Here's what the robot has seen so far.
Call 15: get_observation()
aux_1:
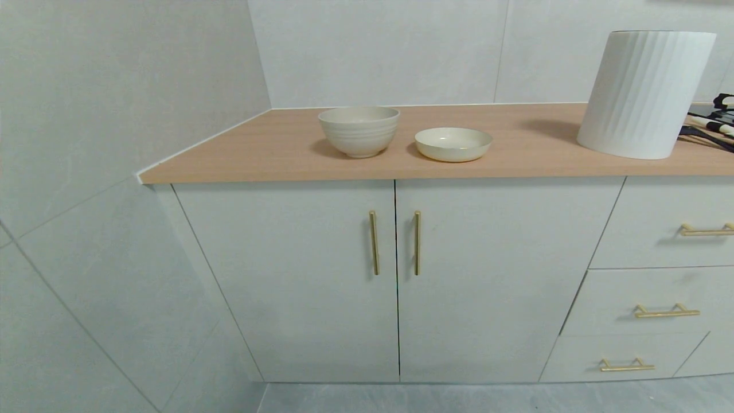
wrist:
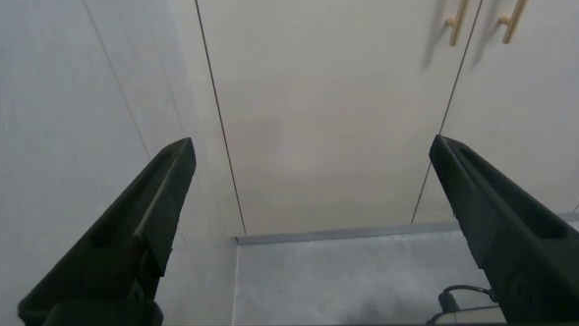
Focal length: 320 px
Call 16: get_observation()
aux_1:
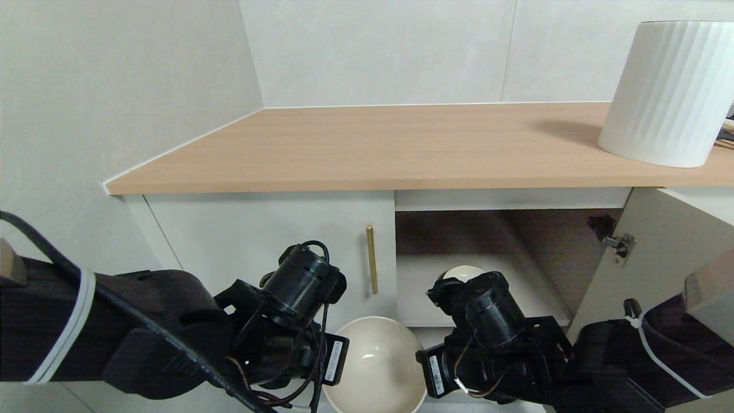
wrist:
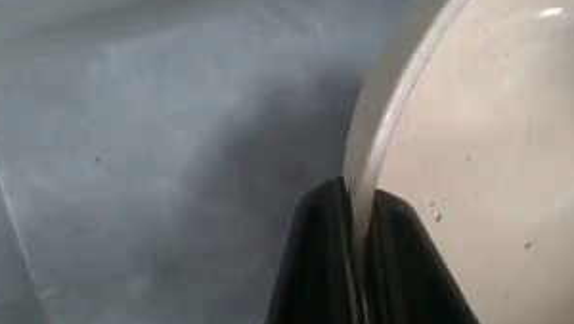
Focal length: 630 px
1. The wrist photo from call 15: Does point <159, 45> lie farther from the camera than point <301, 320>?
No.
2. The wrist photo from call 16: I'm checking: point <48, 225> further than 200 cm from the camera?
No.
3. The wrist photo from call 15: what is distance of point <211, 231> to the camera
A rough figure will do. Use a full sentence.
The distance between the camera and point <211, 231> comes out to 57 cm.
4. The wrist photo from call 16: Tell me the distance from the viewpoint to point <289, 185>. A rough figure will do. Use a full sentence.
The estimated depth of point <289, 185> from the camera is 68 cm.
